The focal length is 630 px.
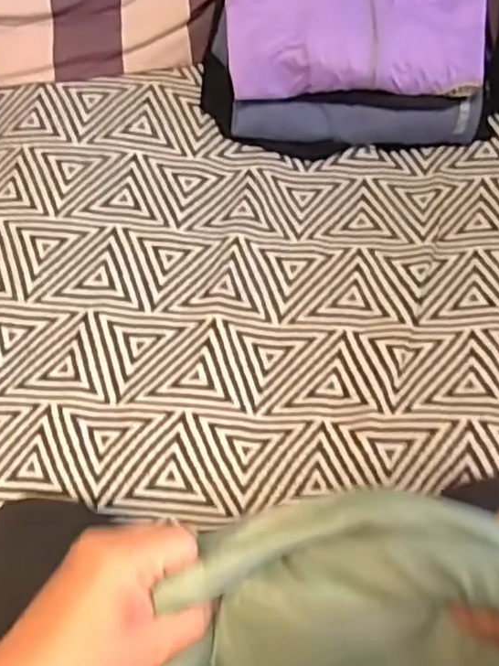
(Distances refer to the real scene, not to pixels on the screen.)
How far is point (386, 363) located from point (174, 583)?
1.313 ft

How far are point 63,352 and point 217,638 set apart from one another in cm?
39.2

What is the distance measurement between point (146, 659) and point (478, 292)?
0.550 m

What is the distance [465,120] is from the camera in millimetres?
793

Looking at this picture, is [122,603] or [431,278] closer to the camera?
[122,603]

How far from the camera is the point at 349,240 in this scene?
76.6cm

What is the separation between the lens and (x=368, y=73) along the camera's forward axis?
0.745 m

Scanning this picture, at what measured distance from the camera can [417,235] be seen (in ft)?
2.488

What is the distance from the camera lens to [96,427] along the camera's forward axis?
63.8cm

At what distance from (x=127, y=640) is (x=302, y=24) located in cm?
66.4

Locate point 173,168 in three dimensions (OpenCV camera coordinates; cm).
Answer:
(-9.5, -19.9, 79.1)

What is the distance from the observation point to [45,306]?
0.705 m

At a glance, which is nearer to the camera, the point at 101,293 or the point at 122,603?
the point at 122,603

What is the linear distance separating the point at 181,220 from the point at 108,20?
284 mm

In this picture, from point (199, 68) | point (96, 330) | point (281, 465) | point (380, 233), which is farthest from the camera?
point (199, 68)

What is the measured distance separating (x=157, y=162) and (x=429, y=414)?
441 millimetres

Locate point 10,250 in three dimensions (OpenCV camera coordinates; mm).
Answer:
(-279, -95, 734)

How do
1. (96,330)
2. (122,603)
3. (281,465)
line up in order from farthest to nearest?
(96,330) → (281,465) → (122,603)

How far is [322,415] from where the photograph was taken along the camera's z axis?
2.135 feet

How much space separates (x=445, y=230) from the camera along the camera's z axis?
0.772 meters

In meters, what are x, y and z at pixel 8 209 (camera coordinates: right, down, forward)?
(-0.289, -0.146, 0.758)

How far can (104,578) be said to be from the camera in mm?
318

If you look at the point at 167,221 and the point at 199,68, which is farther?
the point at 199,68
